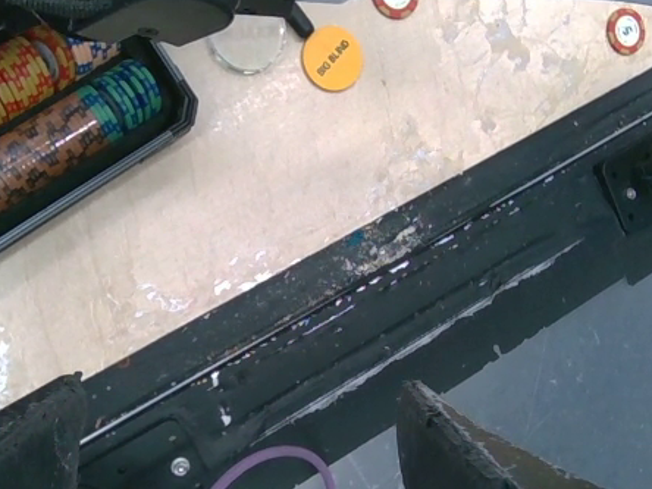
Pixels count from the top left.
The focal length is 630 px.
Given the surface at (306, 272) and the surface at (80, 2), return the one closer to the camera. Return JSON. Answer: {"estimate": "surface at (80, 2)"}
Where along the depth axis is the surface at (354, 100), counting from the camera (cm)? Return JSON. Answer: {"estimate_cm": 49.6}
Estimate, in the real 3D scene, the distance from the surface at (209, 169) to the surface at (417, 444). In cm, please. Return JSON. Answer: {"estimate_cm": 35.9}
